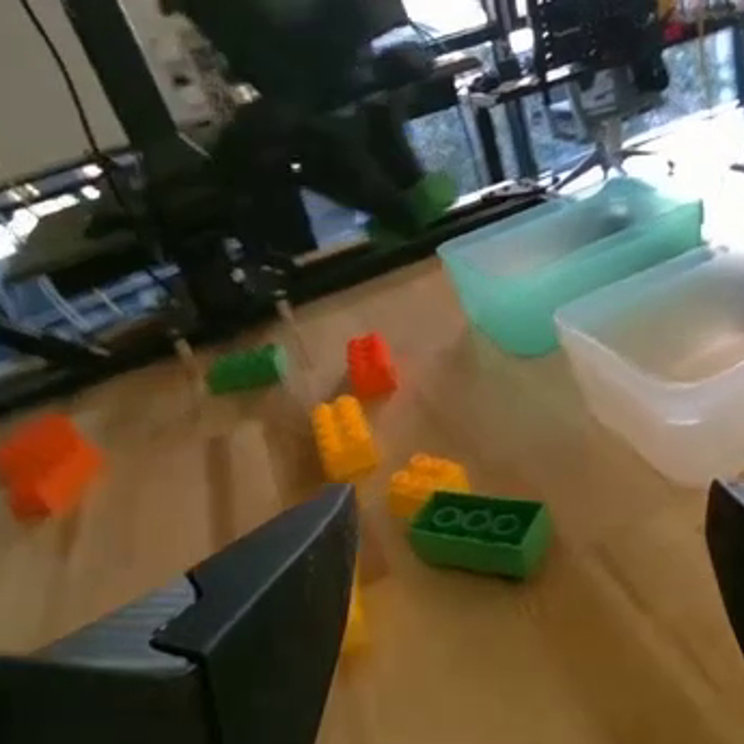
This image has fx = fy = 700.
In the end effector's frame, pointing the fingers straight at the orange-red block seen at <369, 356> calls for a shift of 9.0 cm to the left and 10.8 cm down.
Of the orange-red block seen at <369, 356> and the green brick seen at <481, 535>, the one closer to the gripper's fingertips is the green brick.
